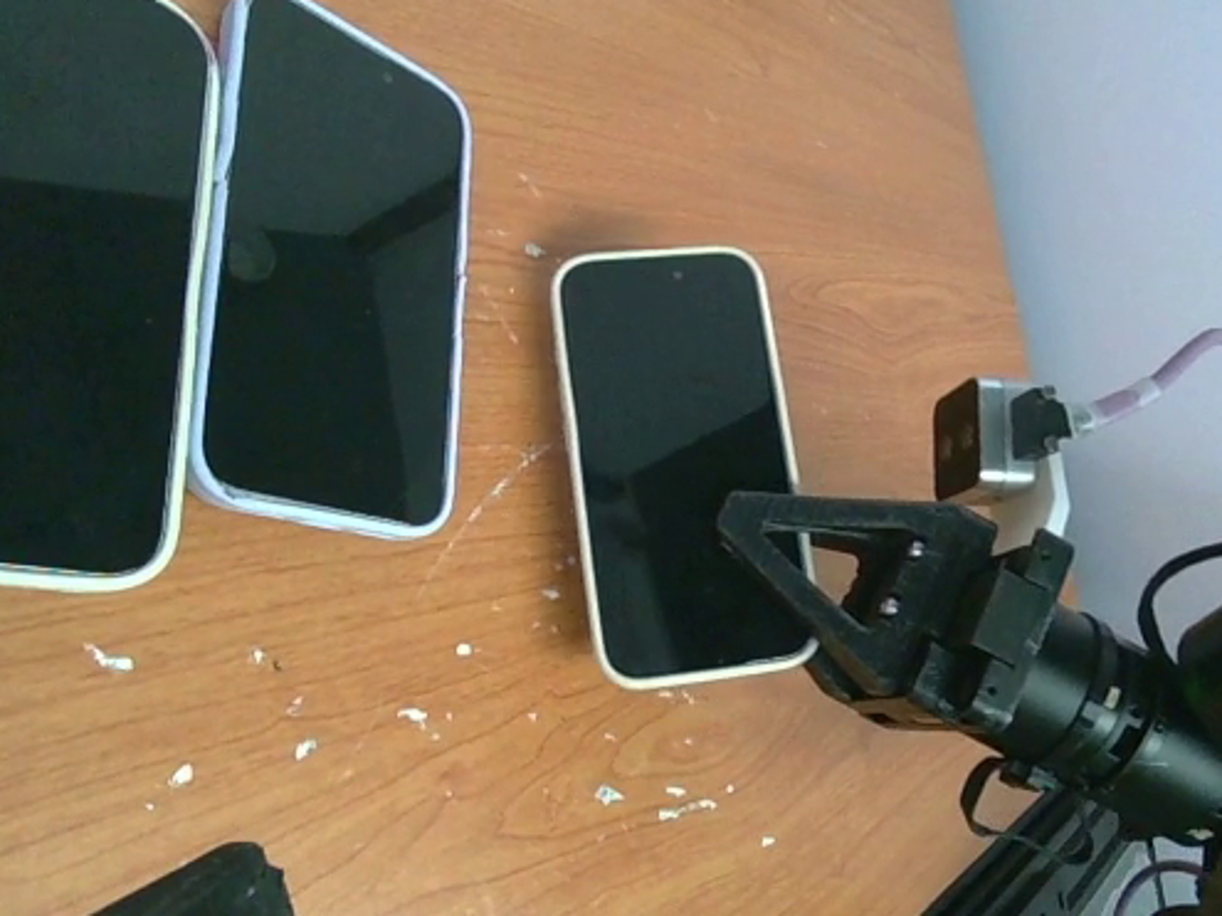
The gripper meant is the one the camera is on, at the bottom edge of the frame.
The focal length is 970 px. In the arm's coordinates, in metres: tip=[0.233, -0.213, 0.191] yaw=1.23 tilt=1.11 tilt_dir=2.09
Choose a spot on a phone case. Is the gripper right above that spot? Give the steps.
Phone case: at (220, 495)
Spot straight below the gripper: (62, 878)
Offset right in the picture ≈ 0.013 m
Offset up in the picture ≈ 0.088 m
Picture right, in the arm's axes = (cos(yaw), sin(yaw)) = (cos(1.23), sin(1.23)) = (0.334, 0.942)
Picture up, in the arm's axes = (-sin(yaw), cos(yaw)) = (-0.942, 0.334)
Move = offset right × picture right + offset up × picture up = 0.013 × (0.334, 0.942) + 0.088 × (-0.942, 0.334) = (-0.079, 0.042) m
Target = tip + move = (0.233, -0.213) + (-0.079, 0.042) = (0.154, -0.171) m
Distance to move = √((-0.079)² + 0.042²) = 0.089 m
Lined up (within 0.02 m)? 0.089 ≥ 0.02, so no
